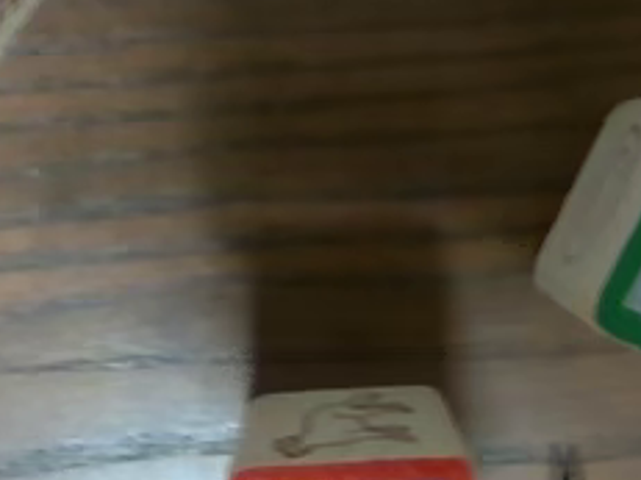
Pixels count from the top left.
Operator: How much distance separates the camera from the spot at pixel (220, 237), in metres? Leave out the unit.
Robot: 0.134
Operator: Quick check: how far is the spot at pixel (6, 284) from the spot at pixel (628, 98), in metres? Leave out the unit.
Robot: 0.096
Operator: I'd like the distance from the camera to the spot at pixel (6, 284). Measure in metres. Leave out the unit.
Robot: 0.135
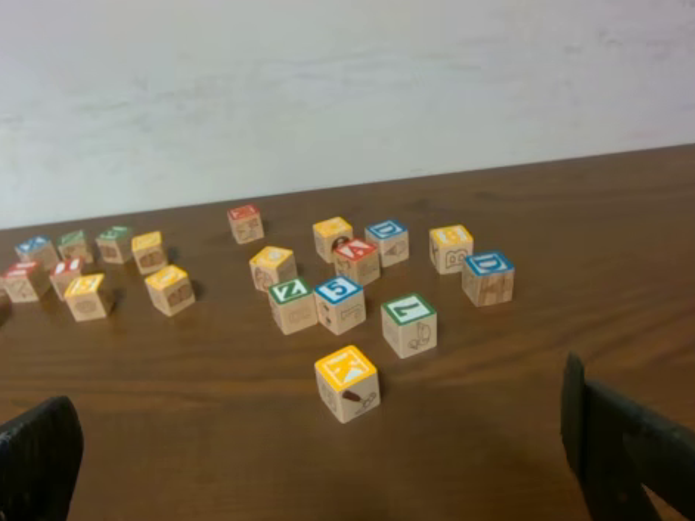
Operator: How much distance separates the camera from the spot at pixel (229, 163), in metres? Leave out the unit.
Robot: 0.602
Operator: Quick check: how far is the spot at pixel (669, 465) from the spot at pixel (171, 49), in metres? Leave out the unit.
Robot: 0.586
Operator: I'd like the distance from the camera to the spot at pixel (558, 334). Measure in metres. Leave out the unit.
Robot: 0.356
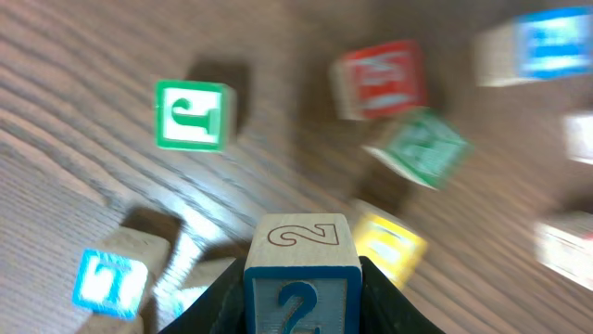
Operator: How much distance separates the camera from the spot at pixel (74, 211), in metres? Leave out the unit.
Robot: 0.166
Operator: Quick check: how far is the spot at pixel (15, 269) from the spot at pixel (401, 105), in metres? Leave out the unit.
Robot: 0.227
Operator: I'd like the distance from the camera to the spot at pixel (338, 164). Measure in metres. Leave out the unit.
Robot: 0.171
